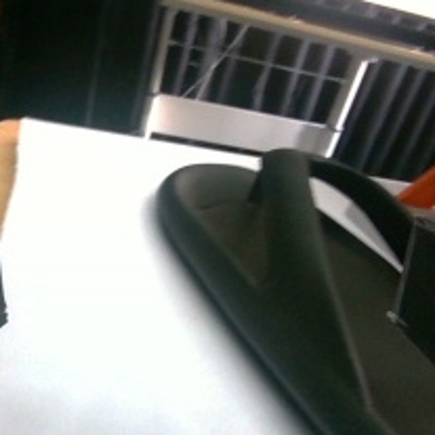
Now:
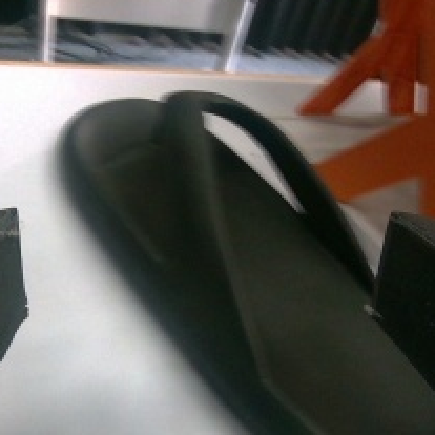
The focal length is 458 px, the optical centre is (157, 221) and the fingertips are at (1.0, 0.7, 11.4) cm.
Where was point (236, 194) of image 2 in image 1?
[333, 248]
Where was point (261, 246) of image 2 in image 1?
[360, 296]
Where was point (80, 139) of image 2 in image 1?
[179, 186]
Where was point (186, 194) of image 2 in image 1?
[285, 225]
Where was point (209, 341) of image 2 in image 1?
[301, 364]
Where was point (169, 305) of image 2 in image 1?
[258, 330]
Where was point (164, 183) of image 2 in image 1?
[259, 230]
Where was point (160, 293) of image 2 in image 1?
[249, 318]
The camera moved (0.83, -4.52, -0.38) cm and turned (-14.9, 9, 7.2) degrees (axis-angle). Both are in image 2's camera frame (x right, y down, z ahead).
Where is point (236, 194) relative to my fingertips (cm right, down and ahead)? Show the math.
Same point in image 1: (333, 248)
Lens distortion: small
Without the rotation = (333, 248) rotated by (14.9, -9, -7.2) degrees = (252, 112)
Shift in y = 112 - 194 = -82 px
Pixels from centre = 112 - 221 = -109 px
Depth = (focal length × move down - pixels from centre × move ahead) / shift = (458 × (-4.52) - (-109) × (-0.38)) / (-82) = (-2070.16 - 41.42) / (-82) = -2111.58 / (-82) = 25.8 cm
Right of the camera = (x - centre x) × depth / focal length = (236 - 157) × 25.8 / 458 = 4.5 cm
Down from the camera = (y - centre y) × depth / focal length = (194 - 221) × 25.8 / 458 = -1.5 cm
Offset = (right, down, depth) - fingertips = (4.5, -1.5, 25.8) - (1.0, 0.7, 11.4) = (3.5, -2.2, 14.4) cm
Is that point where the fingertips would close? no
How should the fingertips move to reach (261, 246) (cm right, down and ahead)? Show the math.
Same point in image 1: (360, 296)
Lens distortion: small
Without the rotation = (360, 296) rotated by (14.9, -9, -7.2) degrees = (278, 155)
Shift in y = 155 - 246 = -91 px
Pixels from centre = 155 - 221 = -66 px
Depth = (focal length × move down - pixels from centre × move ahead) / shift = (458 × (-4.52) - (-66) × (-0.38)) / (-91) = (-2070.16 - 25.08) / (-91) = -2095.24 / (-91) = 23.0 cm
Right of the camera = (x - centre x) × depth / focal length = (261 - 157) × 23.0 / 458 = 5.2 cm
Down from the camera = (y - centre y) × depth / focal length = (246 - 221) × 23.0 / 458 = 1.3 cm
Offset = (right, down, depth) - fingertips = (5.2, 1.3, 23.0) - (1.0, 0.7, 11.4) = (4.2, 0.6, 11.6) cm
Is that point where the fingertips would close? no
